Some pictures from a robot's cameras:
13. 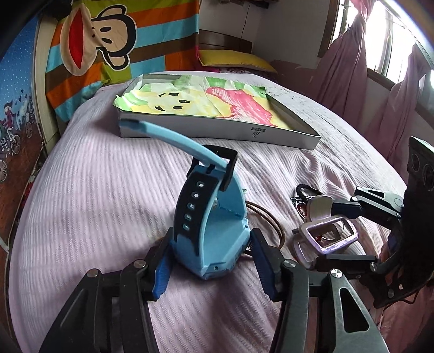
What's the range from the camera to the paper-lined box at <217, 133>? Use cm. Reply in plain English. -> 20.8 cm from the camera.
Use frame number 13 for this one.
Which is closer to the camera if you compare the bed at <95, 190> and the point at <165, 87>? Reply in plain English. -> The bed at <95, 190> is closest.
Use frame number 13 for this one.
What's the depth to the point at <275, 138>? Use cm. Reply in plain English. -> About 23.5 cm from the camera.
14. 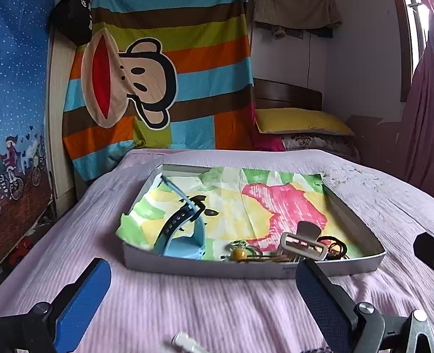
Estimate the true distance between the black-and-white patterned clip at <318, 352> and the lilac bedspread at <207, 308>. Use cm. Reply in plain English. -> Straight line: 11.8 cm.
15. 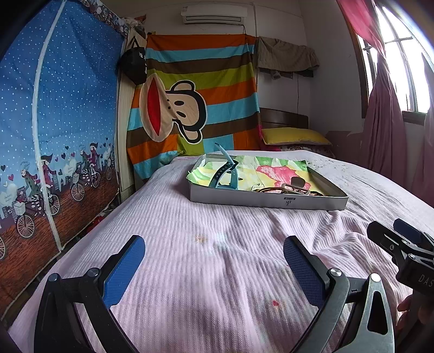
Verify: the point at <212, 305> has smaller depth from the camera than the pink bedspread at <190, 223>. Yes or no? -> yes
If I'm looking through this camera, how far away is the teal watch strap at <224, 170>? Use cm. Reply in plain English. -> Depth: 29.6 cm.
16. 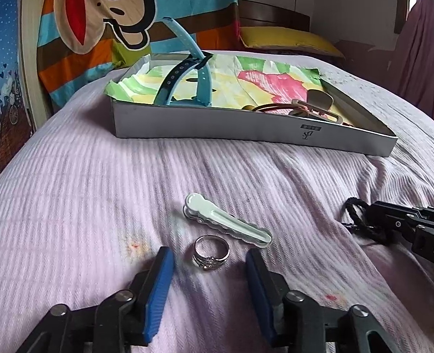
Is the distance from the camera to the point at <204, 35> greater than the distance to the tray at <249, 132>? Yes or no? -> yes
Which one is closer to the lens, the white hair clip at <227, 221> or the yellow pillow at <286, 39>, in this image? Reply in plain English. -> The white hair clip sits closer.
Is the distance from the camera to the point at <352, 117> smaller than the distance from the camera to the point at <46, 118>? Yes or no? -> yes
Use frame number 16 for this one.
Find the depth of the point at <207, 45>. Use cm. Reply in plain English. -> Depth: 126.0 cm.
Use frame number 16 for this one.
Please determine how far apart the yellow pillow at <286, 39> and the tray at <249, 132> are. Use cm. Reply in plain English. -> The distance is about 124.5 cm.
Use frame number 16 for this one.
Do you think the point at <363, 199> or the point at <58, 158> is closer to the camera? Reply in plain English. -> The point at <58, 158> is closest.
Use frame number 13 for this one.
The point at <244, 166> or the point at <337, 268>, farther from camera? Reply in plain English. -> My answer is the point at <244, 166>.
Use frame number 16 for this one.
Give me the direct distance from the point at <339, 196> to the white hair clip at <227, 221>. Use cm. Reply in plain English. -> Looks like 10.9 cm.
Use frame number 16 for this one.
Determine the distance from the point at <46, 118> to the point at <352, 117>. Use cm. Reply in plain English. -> It comes to 148.0 cm.
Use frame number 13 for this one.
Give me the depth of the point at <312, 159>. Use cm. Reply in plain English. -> It's 24.4 cm away.
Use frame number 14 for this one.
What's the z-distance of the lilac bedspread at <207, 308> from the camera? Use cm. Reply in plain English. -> It's about 18.6 cm away.
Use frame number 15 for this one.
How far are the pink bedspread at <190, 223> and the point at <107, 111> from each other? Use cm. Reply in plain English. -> Roughly 108.1 cm in a straight line.
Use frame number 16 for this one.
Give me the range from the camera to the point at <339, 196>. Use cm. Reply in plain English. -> It's roughly 17.2 cm from the lens.
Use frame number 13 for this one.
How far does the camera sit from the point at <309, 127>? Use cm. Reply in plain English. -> It's roughly 30.3 cm from the lens.
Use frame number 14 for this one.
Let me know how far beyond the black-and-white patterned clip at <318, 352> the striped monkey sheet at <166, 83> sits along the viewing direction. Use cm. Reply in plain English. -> Estimated 129.5 cm.
